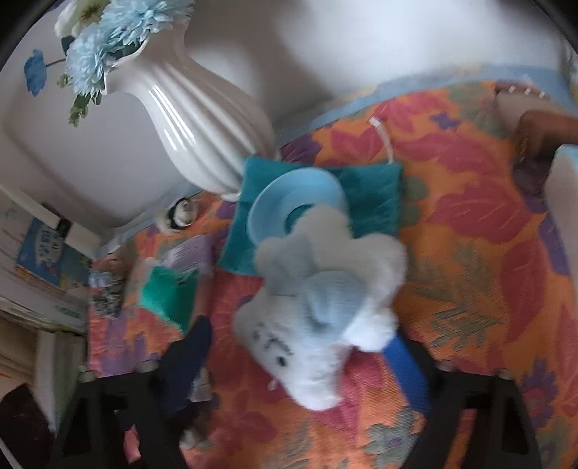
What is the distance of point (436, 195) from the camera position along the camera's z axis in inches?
5.08

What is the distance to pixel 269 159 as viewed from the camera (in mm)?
175

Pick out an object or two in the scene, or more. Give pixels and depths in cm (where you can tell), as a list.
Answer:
- teal cloth (373, 192): 14.2 cm
- tissue box (569, 222)
- blue bowl (294, 203): 17.2 cm

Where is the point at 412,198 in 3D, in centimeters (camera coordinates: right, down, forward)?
(8.1, -2.5, 13.6)

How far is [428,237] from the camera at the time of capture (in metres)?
0.120

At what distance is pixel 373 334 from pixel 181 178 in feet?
1.132

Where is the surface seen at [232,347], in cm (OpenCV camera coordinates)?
(-4.0, 7.7, 14.3)

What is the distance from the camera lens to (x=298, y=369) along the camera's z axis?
90 millimetres

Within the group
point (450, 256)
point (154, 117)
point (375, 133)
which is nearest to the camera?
point (450, 256)

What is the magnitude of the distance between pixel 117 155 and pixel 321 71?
311mm

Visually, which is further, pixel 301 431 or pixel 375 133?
pixel 375 133

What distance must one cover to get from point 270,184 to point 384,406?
159mm

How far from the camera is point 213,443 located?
107 millimetres

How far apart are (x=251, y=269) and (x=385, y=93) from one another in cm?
22.9

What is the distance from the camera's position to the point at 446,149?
141 millimetres

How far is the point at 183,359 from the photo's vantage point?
0.246 feet

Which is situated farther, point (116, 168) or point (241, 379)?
point (116, 168)

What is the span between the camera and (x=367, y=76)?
9.28 inches
